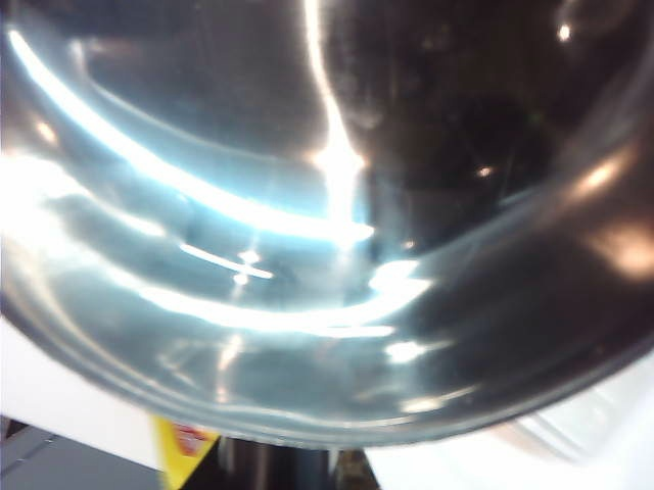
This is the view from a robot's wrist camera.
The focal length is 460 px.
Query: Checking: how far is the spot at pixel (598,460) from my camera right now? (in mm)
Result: around 334 mm
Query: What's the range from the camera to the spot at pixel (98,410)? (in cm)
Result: around 32.3 cm
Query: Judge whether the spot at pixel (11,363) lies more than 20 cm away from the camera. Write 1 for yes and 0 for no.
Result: 1
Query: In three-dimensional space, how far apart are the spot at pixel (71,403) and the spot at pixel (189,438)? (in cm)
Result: around 11.6 cm
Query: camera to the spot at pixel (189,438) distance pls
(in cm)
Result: around 26.4 cm
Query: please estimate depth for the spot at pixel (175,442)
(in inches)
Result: around 10.5 in
